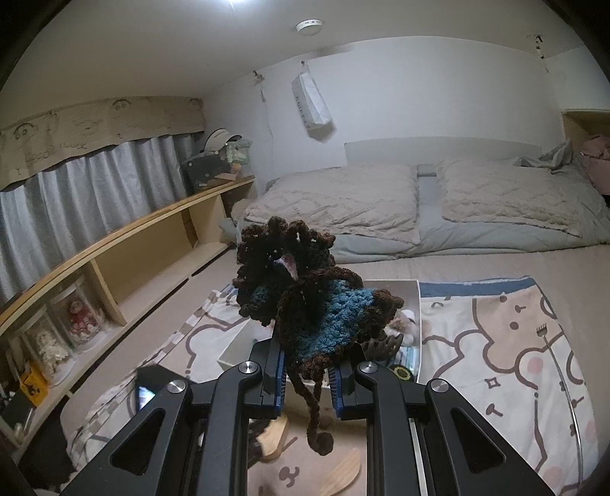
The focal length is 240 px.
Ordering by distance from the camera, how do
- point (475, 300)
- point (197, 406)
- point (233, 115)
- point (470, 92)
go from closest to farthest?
point (197, 406), point (475, 300), point (470, 92), point (233, 115)

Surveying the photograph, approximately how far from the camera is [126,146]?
0.76m

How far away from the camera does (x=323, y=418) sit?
0.30 metres

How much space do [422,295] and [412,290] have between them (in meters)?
0.11

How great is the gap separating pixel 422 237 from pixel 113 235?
1025 mm

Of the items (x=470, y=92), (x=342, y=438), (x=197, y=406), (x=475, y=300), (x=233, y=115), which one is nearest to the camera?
(x=197, y=406)

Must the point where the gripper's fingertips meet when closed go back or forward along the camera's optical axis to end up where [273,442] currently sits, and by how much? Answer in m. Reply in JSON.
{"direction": "forward", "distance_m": 0.150}

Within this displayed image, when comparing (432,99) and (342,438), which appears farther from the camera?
(432,99)

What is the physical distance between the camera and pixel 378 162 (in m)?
1.03

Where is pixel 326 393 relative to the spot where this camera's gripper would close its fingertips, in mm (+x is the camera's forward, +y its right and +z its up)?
(134, 23, -128)

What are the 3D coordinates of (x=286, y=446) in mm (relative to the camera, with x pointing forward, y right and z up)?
(277, -31, -279)

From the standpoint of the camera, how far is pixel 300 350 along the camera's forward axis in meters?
0.09

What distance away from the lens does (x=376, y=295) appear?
8.9cm

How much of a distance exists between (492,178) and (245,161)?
3.972 ft

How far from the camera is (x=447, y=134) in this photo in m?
0.87

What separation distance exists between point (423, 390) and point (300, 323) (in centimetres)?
5.6

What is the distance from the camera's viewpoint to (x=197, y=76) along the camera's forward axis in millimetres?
834

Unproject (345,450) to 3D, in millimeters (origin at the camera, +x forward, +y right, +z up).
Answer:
(254, 56, -269)

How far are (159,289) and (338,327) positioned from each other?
92.5 centimetres

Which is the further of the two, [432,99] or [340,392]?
[432,99]

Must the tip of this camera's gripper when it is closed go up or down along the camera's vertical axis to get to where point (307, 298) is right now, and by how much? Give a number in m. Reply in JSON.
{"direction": "up", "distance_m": 0.021}

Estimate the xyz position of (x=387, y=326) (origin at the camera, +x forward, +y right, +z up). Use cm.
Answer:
(41.0, 15.1, -12.0)

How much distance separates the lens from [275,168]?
1.25m

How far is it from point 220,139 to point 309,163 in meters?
0.49

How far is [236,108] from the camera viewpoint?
113.0 cm

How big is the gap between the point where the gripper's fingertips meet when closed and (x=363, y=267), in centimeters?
67.2

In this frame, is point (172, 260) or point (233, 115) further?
point (233, 115)
